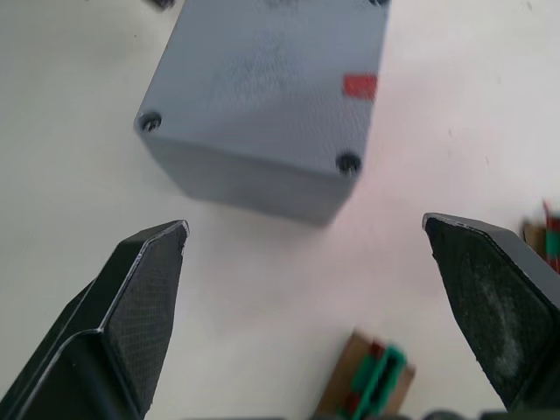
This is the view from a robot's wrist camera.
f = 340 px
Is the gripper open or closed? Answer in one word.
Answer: Open
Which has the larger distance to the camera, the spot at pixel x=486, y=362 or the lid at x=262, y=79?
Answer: the lid at x=262, y=79
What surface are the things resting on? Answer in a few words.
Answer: A plain, whitish surface
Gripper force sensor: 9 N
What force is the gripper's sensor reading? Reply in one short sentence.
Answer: The gripper force sensor reads 9 N.
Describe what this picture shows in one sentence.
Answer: Two black gripper fingers are spread apart in front of a grey box with dark screws at its corners and a small red mark on top, with small brown, green and red objects nearby.
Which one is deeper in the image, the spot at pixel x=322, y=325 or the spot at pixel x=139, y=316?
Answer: the spot at pixel x=322, y=325
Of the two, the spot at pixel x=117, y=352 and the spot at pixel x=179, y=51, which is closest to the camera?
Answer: the spot at pixel x=117, y=352
